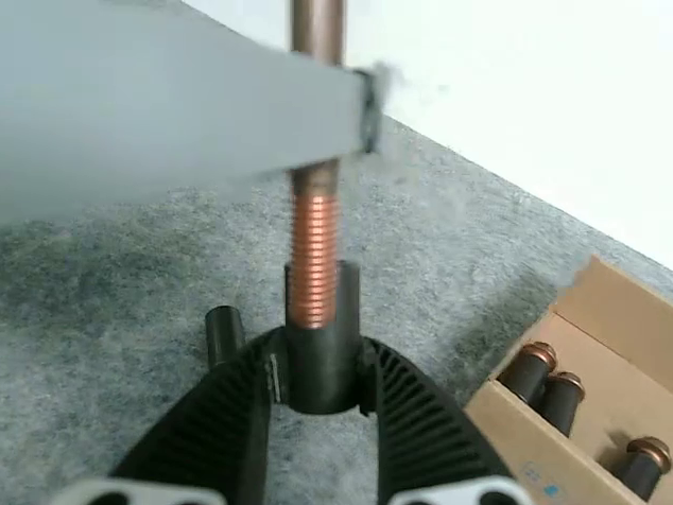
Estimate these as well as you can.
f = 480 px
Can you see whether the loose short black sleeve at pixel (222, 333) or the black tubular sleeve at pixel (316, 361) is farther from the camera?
the loose short black sleeve
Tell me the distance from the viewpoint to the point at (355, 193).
about 37.2cm
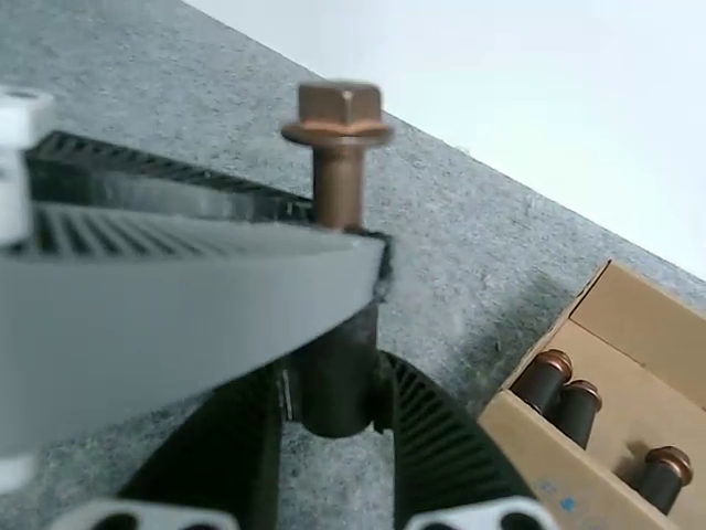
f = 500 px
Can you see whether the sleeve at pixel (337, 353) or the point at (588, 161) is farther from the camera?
the point at (588, 161)
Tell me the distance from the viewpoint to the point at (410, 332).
about 27.8cm
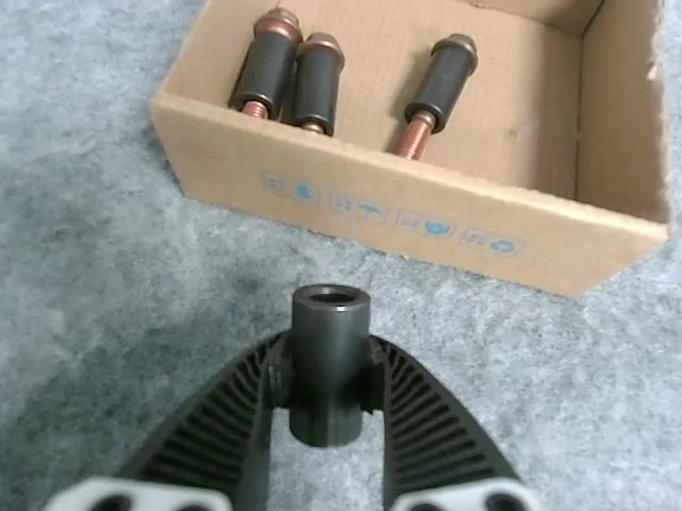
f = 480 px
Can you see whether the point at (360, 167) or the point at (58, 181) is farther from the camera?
the point at (58, 181)
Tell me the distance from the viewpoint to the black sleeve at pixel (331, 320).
about 11.1cm
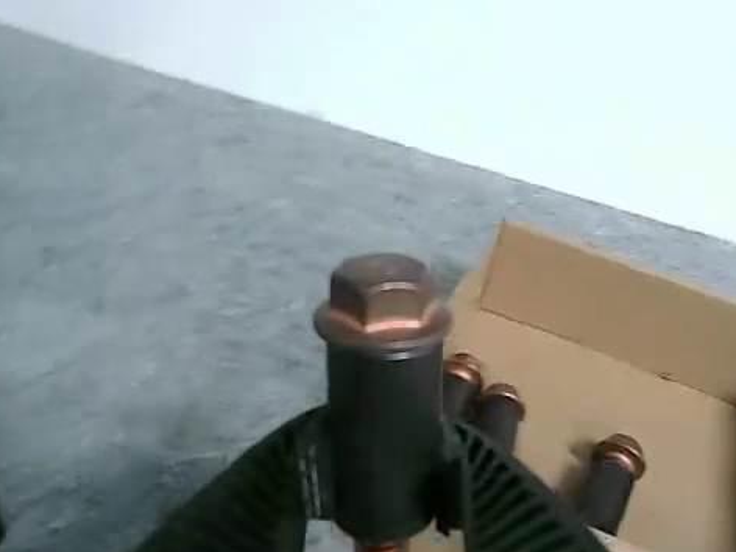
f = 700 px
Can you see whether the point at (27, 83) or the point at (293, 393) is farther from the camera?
the point at (27, 83)
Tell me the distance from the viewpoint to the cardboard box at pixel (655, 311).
about 29.9cm
